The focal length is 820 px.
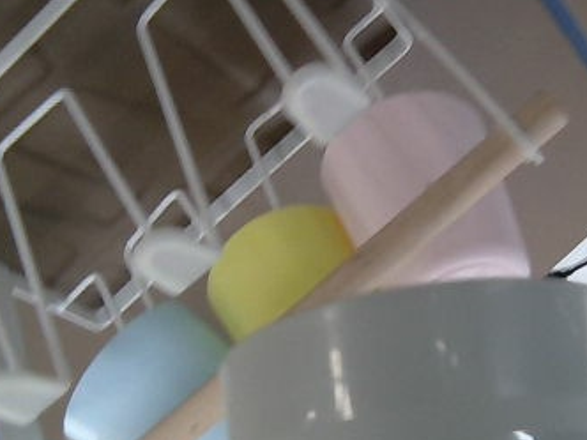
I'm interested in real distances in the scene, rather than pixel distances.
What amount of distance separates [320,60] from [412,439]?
0.324 meters

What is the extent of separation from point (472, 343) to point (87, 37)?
30.0cm

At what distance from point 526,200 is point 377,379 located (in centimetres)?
43.9

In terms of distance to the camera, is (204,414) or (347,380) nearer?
(347,380)

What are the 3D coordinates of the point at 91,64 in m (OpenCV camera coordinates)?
(-0.087, -0.067, 0.377)

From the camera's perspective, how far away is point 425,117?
1.066 feet

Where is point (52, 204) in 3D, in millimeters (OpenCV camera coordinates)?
(-114, -7, 413)

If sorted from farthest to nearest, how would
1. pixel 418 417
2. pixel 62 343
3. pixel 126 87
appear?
pixel 62 343
pixel 126 87
pixel 418 417

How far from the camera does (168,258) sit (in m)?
0.246

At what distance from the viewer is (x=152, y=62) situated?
0.383 metres

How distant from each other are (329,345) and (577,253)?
0.674 meters

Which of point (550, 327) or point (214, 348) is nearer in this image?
point (550, 327)

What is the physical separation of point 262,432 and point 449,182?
0.485ft

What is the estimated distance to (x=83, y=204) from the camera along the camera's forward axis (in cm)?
41.8

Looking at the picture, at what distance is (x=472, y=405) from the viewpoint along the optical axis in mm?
104

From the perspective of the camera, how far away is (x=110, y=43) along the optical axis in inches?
14.73

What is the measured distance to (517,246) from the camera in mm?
300

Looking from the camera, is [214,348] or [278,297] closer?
[278,297]

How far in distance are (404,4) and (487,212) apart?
152mm

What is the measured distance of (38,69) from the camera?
37.2cm

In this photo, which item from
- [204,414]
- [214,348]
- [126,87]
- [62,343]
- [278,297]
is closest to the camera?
[204,414]

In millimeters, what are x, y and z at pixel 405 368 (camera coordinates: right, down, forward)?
(15, 20, 107)

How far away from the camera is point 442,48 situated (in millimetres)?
432
